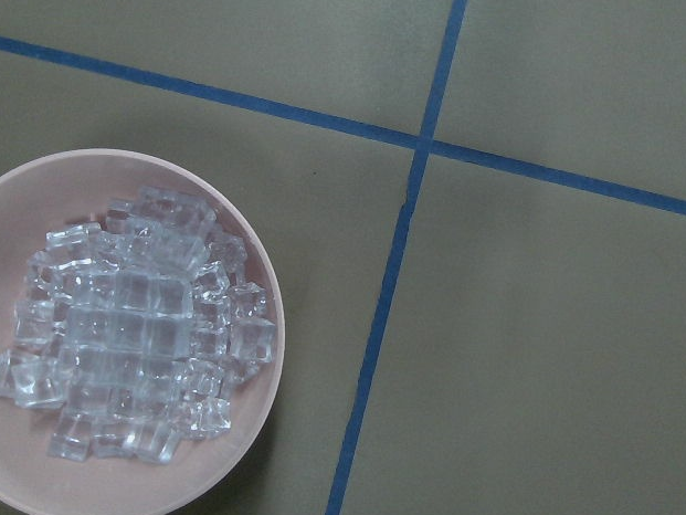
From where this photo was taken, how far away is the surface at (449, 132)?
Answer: approx. 37.0 cm
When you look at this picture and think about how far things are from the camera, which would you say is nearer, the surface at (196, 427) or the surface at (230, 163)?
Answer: the surface at (196, 427)
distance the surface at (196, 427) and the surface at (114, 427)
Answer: approx. 5.1 cm
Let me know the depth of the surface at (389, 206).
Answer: approx. 37.0 cm
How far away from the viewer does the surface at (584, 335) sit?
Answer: approx. 36.6 cm
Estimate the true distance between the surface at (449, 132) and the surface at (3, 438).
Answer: approx. 34.9 cm
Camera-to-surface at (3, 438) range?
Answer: approx. 30.5 cm
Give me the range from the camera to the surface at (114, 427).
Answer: approx. 32.1 cm
